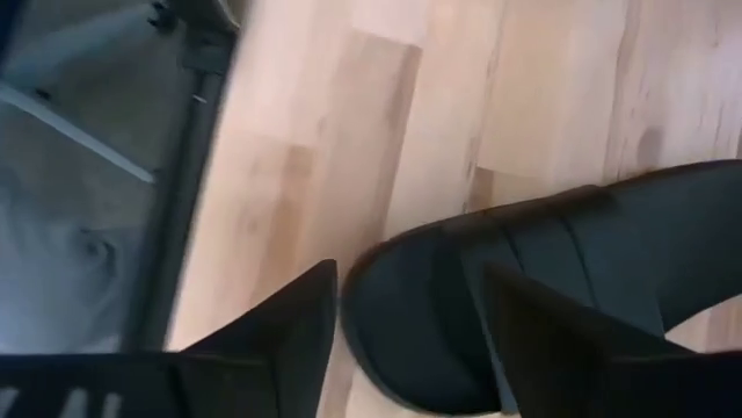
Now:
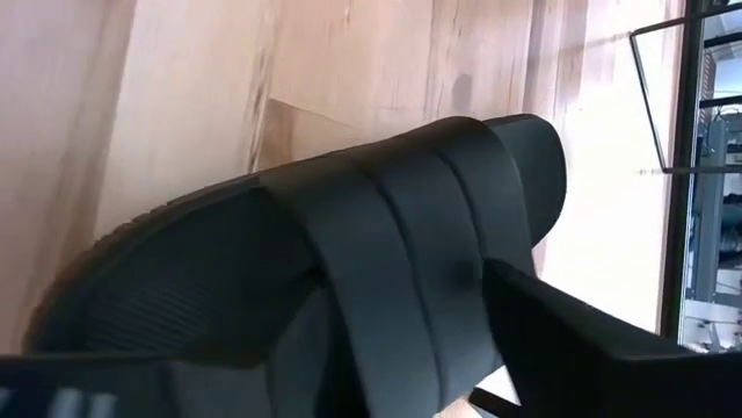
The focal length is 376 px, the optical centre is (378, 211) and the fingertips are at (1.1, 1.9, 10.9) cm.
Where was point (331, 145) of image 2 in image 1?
[519, 194]
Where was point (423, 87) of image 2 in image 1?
[604, 145]
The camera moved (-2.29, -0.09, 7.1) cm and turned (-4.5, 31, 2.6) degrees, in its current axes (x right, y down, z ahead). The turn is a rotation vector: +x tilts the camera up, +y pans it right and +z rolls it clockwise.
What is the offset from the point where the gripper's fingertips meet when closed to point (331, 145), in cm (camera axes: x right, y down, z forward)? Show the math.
Match in image 1: (519, 194)
Lens distortion: small, but there's too little parallax to triangulate reliably
Estimated depth ~ 15.3 cm
Right of the camera = (x - centre x) * depth / focal length = (331 - 378) * 15.3 / 376 = -1.9 cm
Down from the camera = (y - centre y) * depth / focal length = (145 - 211) * 15.3 / 376 = -2.7 cm
From the fingertips = (right, down, depth) - fingertips = (-1.9, -2.7, 15.3) - (1.1, 1.9, 10.9) = (-3.0, -4.6, 4.4) cm
Would closing now pinch that exact spot? no
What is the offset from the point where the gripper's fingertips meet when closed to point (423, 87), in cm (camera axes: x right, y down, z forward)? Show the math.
Match in image 1: (604, 145)
Lens distortion: small
With the camera's turn undone = (604, 145) rotated by (4.5, -31, -2.6) degrees = (376, 121)
Shift in x = 376 - 423 = -47 px
Pixels from centre = 376 - 378 = -2 px
Depth = (focal length * move right - pixels from centre * move ahead) / shift = (376 * (-2.29) - (-2) * 7.1) / (-47) = (-861.04 - (-14.2)) / (-47) = -846.84 / (-47) = 18.0 cm
Right of the camera = (x - centre x) * depth / focal length = (423 - 378) * 18.0 / 376 = 2.2 cm
Down from the camera = (y - centre y) * depth / focal length = (87 - 211) * 18.0 / 376 = -5.9 cm
From the fingertips = (right, down, depth) - fingertips = (2.2, -5.9, 18.0) - (1.1, 1.9, 10.9) = (1.1, -7.8, 7.1) cm
Would closing now pinch that exact spot? no
